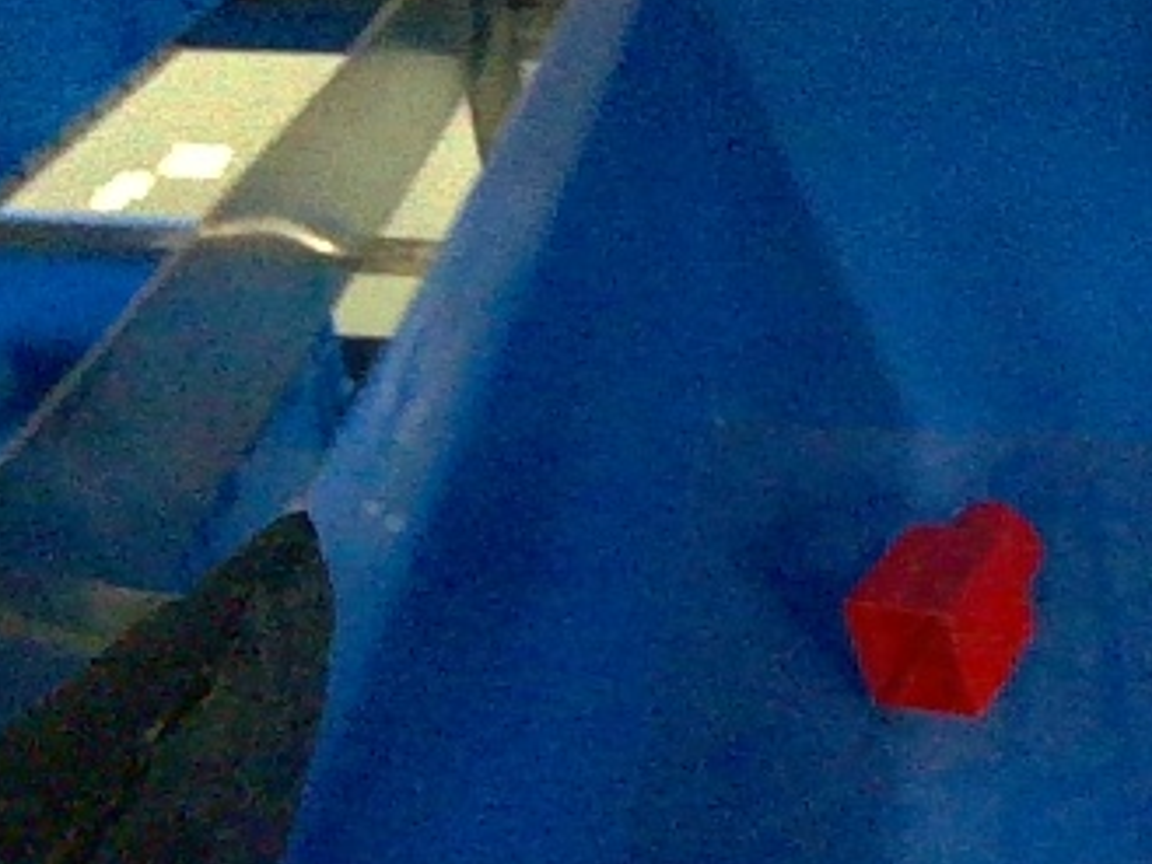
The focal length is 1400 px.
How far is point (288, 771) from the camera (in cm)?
9.0
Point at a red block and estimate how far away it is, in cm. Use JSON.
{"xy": [940, 610], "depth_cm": 34.9}
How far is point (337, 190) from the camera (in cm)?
61.1
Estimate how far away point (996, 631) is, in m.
0.362
